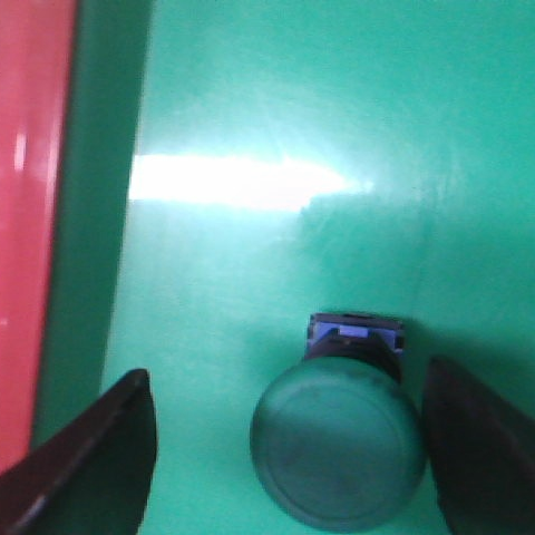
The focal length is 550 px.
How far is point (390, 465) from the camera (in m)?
0.11
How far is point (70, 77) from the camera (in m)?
0.17
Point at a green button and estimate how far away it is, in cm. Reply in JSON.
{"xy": [339, 451], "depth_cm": 10.8}
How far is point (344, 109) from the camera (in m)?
0.19
